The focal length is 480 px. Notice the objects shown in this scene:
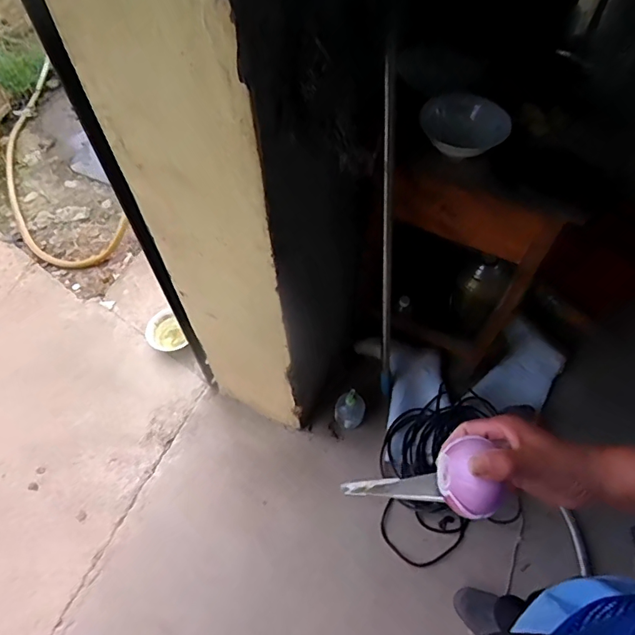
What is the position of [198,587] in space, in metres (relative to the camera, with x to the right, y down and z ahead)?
(-0.327, 0.743, 1.327)

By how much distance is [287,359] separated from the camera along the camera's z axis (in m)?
1.135

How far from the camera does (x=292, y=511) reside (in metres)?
1.380

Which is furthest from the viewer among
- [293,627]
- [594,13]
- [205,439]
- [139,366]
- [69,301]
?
[69,301]

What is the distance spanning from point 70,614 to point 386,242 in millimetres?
1255

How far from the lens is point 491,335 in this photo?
156.0cm

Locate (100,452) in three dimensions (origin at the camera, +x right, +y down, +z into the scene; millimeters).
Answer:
(-673, 417, 1496)

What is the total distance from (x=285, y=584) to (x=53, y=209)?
187.3cm

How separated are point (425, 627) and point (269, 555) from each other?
0.444 m

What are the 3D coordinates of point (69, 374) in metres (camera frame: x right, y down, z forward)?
(-0.866, 0.197, 1.681)

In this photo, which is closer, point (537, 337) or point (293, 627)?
point (293, 627)

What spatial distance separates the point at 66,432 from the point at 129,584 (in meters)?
0.514

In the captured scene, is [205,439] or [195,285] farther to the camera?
[205,439]

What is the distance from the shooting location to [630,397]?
1.584m

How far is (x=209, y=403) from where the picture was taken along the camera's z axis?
5.111 feet

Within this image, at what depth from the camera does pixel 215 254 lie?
88.0 centimetres

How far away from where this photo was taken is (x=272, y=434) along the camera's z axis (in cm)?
148.9

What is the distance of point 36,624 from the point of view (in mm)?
1251

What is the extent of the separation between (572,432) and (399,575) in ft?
2.626

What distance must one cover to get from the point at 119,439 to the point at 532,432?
4.550ft

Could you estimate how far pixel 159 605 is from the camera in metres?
1.302

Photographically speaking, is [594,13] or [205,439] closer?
[594,13]

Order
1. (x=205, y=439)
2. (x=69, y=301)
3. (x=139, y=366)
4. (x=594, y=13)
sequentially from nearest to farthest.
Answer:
(x=594, y=13) → (x=205, y=439) → (x=139, y=366) → (x=69, y=301)
